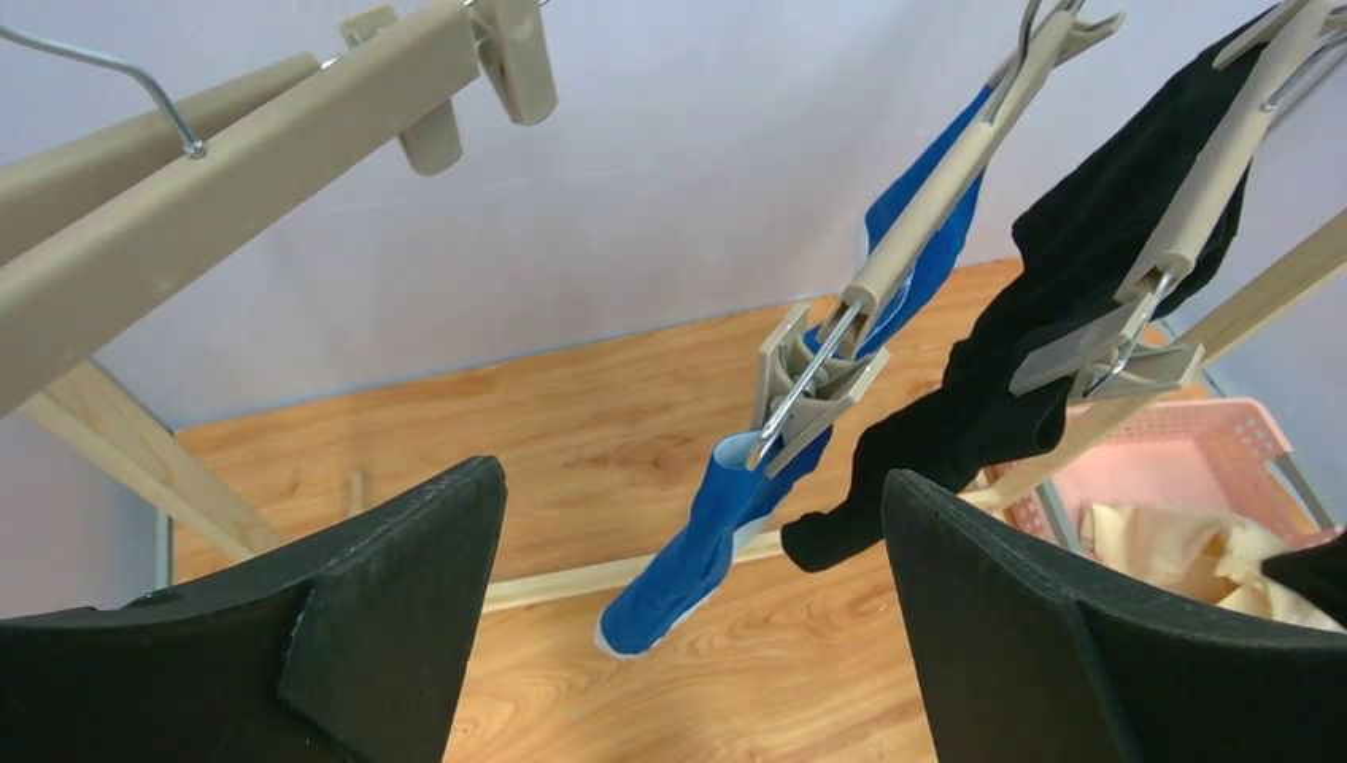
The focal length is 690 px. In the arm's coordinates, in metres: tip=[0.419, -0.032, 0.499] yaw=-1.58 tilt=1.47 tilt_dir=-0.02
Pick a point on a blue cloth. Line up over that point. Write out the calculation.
Blue cloth: at (736, 499)
Spot straight below the gripper: (639, 657)
Error right in the image ~ 0.019 m
Error up in the image ~ 0.013 m
Image right, in the arm's axes = (cos(yaw), sin(yaw)) = (cos(-1.58), sin(-1.58)) = (-0.009, -1.000)
Image up, in the arm's axes = (-sin(yaw), cos(yaw)) = (1.000, -0.009)
Move = error right * image right + error up * image up = 0.019 * (-0.009, -1.000) + 0.013 * (1.000, -0.009) = (0.013, -0.019) m
Target = tip + move = (0.419, -0.032) + (0.013, -0.019) = (0.432, -0.051) m
Length of the move = sqrt(0.013**2 + (-0.019)**2) = 0.023 m
Lined up before the move (within 0.02 m)? 0.023 >= 0.02, so no
